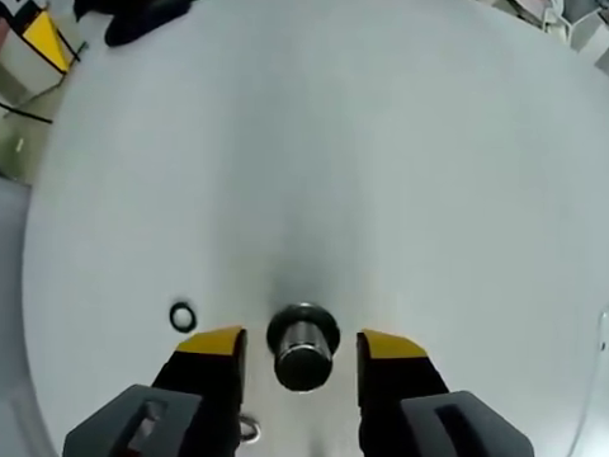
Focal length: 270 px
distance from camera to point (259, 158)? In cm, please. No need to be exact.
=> About 16 cm
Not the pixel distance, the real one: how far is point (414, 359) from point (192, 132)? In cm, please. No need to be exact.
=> About 19 cm
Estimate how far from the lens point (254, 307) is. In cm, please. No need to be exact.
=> About 14 cm
